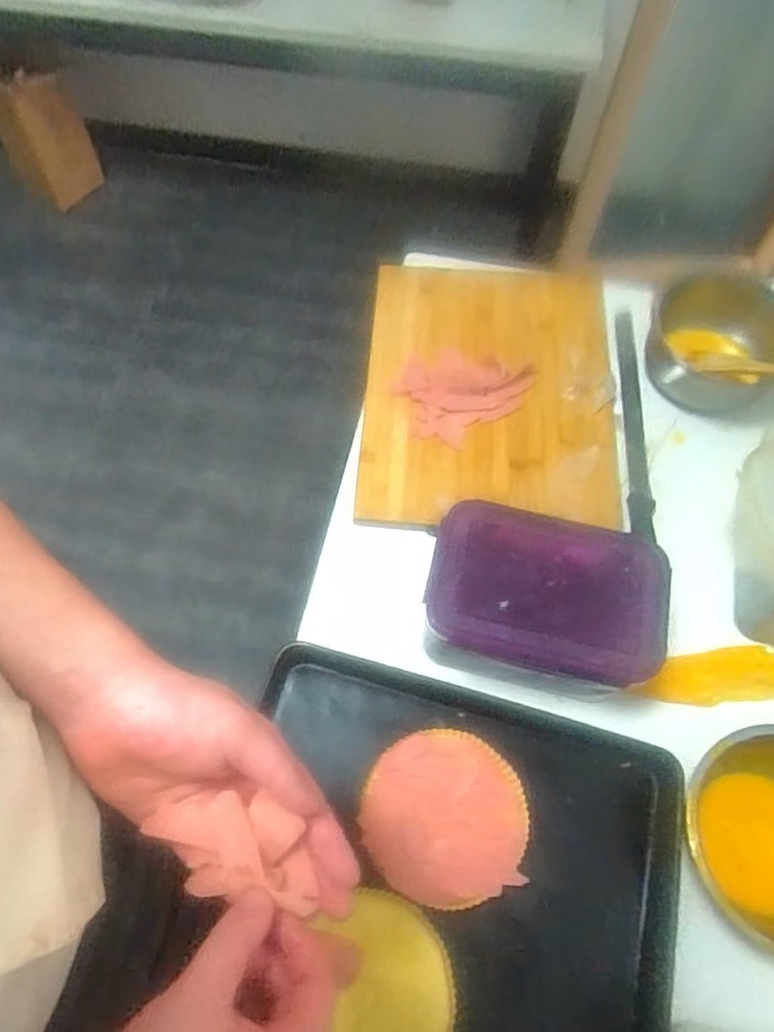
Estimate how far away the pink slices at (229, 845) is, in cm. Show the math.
Endpoints: (140, 830), (310, 862)
True size ≈ 9.6 cm
Size in pixels = √((310 − 140)² + (862 − 830)²) = 173 px
Focal length ≈ 630 px
Depth = focal length × true size ÷ size in pixels = 630 × 9.6 ÷ 173 = 35.0 cm
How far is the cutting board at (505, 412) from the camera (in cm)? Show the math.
Endpoints: (363, 397), (613, 397)
True size ≈ 30.8 cm
Size in pixels = 613 − 363 = 250 px
Depth = focal length × true size ÷ size in pixels = 630 × 30.8 ÷ 250 = 77.6 cm
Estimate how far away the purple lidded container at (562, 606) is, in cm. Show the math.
Endpoints: (428, 573), (668, 626)
True size ≈ 24.2 cm
Size in pixels = √((668 − 428)² + (626 − 573)²) = 246 px
Depth = focal length × true size ÷ size in pixels = 630 × 24.2 ÷ 246 = 62.0 cm
